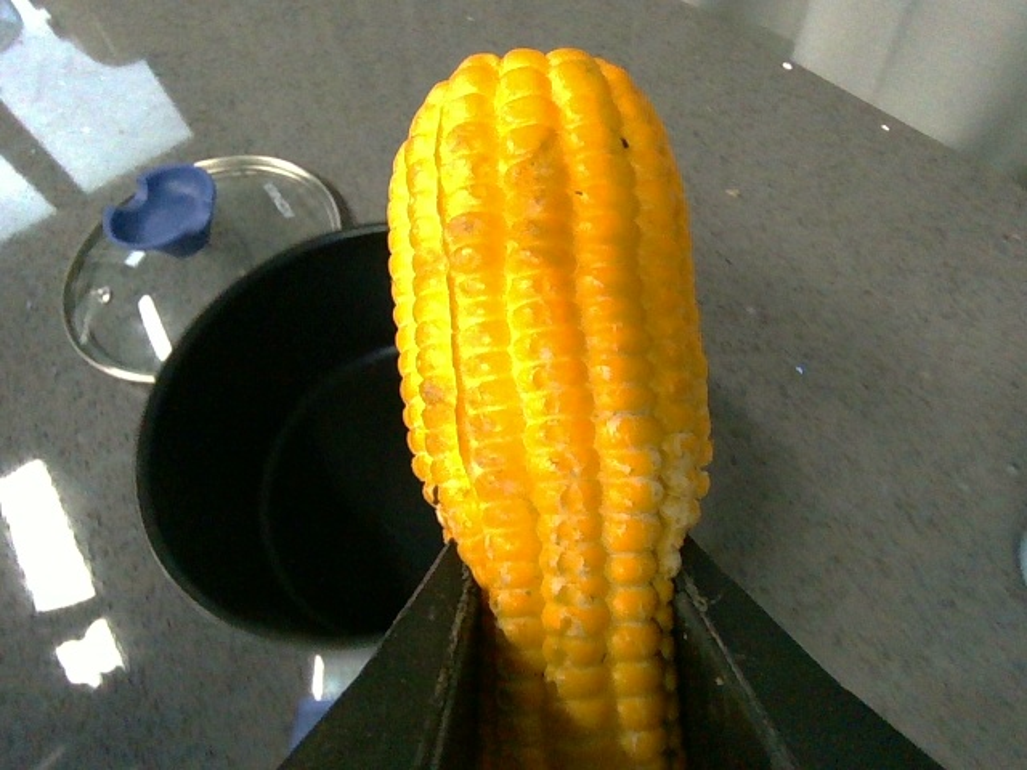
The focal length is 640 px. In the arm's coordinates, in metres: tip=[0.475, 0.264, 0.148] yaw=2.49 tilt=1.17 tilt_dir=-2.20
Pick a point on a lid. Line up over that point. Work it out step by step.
Lid: pixel (198, 225)
Where the gripper would land: (564, 535)
Offset right in the picture ≈ -0.174 m
Offset up in the picture ≈ 0.216 m
Picture right, in the arm's axes = (cos(yaw), sin(yaw)) = (cos(2.49), sin(2.49)) = (-0.795, 0.606)
Picture up, in the arm's axes = (-sin(yaw), cos(yaw)) = (-0.606, -0.795)
Move = offset right × picture right + offset up × picture up = -0.174 × (-0.795, 0.606) + 0.216 × (-0.606, -0.795) = (0.007, -0.277) m
Goal = tip + move = (0.475, 0.264) + (0.007, -0.277) = (0.482, -0.013) m
Distance to move = √(0.007² + (-0.277)²) = 0.277 m
Lined up before the move (within 0.02 m)? 0.277 ≥ 0.02, so no
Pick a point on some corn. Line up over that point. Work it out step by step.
Corn: pixel (554, 364)
Where the gripper would land: (564, 535)
Offset right in the picture ≈ -0.002 m
Offset up in the picture ≈ 0.010 m
Picture right, in the arm's axes = (cos(yaw), sin(yaw)) = (cos(2.49), sin(2.49)) = (-0.795, 0.606)
Picture up, in the arm's axes = (-sin(yaw), cos(yaw)) = (-0.606, -0.795)
Move = offset right × picture right + offset up × picture up = -0.002 × (-0.795, 0.606) + 0.010 × (-0.606, -0.795) = (-0.004, -0.009) m
Goal = tip + move = (0.475, 0.264) + (-0.004, -0.009) = (0.471, 0.255) m
Distance to move = √((-0.004)² + (-0.009)²) = 0.010 m
Lined up before the move (within 0.02 m)? 0.010 < 0.02, so yes
